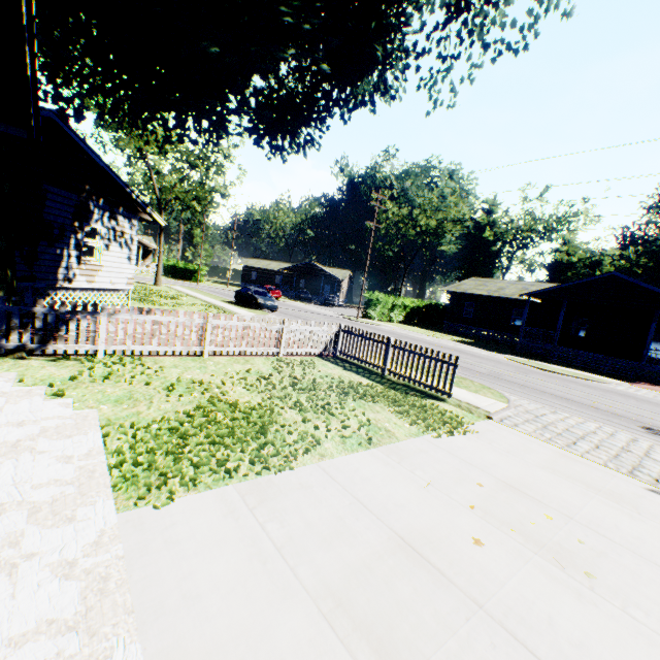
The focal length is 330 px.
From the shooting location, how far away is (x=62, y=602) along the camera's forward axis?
2.01 metres

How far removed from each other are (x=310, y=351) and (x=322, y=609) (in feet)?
30.9

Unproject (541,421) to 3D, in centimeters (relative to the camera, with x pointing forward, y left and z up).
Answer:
(848, -545, -235)

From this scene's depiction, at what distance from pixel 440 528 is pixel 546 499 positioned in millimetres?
2138

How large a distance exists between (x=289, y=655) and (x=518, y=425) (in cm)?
748

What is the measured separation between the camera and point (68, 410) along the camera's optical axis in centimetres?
438

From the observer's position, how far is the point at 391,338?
34.7 ft

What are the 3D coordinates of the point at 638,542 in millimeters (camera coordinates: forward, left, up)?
(4164, -3897, -2687)

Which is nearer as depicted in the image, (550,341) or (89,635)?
(89,635)

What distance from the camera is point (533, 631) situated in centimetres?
274

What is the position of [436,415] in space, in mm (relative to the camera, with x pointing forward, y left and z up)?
(7680, -2484, -1980)

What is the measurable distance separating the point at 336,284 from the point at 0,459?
181ft

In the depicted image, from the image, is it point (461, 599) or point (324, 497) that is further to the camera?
point (324, 497)

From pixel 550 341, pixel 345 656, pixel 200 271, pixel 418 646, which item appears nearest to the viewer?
pixel 345 656

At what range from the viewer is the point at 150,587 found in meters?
2.58

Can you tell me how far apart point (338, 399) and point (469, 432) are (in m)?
2.89

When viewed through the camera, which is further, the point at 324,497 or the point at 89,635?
the point at 324,497

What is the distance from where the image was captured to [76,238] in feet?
42.2

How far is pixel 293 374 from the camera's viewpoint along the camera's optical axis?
9.20 m

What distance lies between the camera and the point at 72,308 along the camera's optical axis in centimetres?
753

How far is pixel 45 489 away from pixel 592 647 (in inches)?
189

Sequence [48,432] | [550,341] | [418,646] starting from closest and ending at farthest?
[418,646], [48,432], [550,341]

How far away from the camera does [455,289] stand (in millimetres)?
36125
